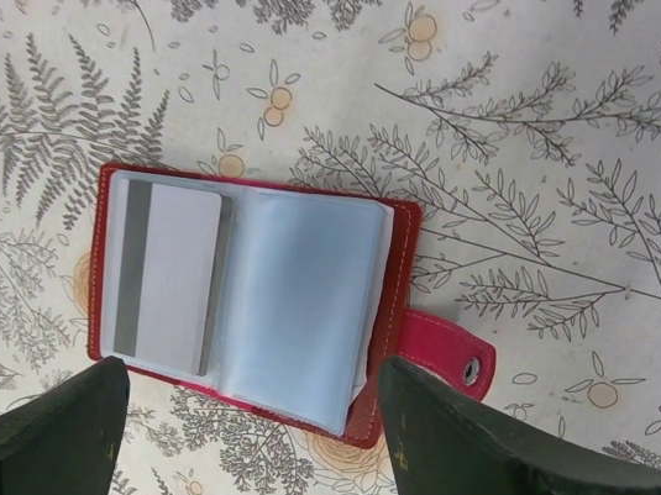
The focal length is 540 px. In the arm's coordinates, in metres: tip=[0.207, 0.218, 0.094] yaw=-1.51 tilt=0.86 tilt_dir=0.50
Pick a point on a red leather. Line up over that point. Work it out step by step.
Red leather: pixel (440, 346)
Going straight down, the gripper lands at: (336, 327)
Offset right in the image ≈ 0.039 m
Offset up in the image ≈ -0.005 m
Image right, in the arm's axes = (cos(yaw), sin(yaw)) = (cos(-1.51), sin(-1.51)) = (0.061, -0.998)
Image up, in the arm's axes = (-sin(yaw), cos(yaw)) = (0.998, 0.061)
Move = offset right × image right + offset up × image up = 0.039 × (0.061, -0.998) + (-0.005) × (0.998, 0.061) = (-0.003, -0.039) m
New position = tip + move = (0.207, 0.218) + (-0.003, -0.039) = (0.204, 0.179) m
Length of the move = √((-0.003)² + (-0.039)²) = 0.039 m
Lined up before the move (within 0.02 m)? 0.039 ≥ 0.02, so no
